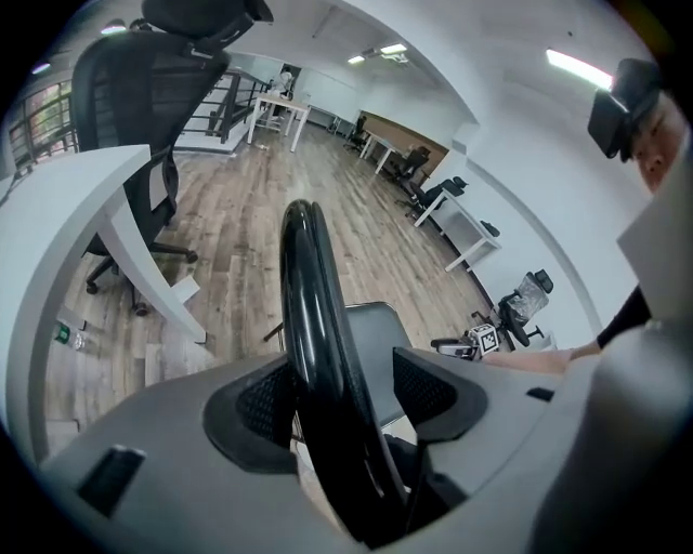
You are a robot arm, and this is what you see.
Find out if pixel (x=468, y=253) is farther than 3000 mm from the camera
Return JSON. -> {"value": false}
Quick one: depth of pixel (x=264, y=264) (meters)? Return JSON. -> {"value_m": 0.930}
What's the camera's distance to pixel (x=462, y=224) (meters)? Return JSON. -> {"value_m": 2.602}
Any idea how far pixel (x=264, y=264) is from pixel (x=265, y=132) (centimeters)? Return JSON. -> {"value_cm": 328.9}
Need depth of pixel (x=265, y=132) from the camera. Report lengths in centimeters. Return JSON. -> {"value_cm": 243.0}
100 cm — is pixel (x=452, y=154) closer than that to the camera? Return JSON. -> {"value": false}
